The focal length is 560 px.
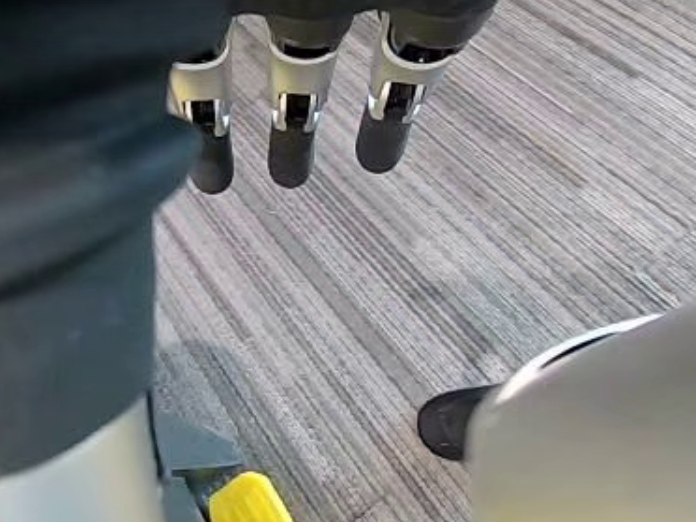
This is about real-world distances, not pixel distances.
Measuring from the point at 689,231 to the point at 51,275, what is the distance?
0.63 metres

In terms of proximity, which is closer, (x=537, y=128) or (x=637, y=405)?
(x=637, y=405)

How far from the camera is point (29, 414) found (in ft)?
0.19

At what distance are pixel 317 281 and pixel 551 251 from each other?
0.25 m

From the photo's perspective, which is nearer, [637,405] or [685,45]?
[637,405]

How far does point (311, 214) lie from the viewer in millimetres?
688

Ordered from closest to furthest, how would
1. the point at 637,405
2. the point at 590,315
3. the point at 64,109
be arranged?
1. the point at 64,109
2. the point at 637,405
3. the point at 590,315

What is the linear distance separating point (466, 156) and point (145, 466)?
613mm

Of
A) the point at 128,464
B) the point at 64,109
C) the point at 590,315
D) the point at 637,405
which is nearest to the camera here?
the point at 64,109

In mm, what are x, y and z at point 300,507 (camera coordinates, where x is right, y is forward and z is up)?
(-53, 614, -255)

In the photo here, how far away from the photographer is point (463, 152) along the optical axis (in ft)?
2.15

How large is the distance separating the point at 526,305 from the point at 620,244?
0.10 metres

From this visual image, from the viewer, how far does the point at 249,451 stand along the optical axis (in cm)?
64.2

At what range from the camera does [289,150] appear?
0.17 metres

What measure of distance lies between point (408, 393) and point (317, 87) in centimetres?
50.1

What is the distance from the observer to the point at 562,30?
659mm

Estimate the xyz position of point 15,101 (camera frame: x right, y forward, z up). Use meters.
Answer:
(-0.029, 0.044, 0.014)

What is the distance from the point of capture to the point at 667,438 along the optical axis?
144 mm

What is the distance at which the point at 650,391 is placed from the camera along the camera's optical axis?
14.9 centimetres

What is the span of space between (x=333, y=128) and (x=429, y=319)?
0.26 metres

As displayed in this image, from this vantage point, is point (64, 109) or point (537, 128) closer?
point (64, 109)

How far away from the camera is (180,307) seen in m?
0.71

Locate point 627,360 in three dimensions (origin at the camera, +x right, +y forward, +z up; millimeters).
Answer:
(69, 158, -24)
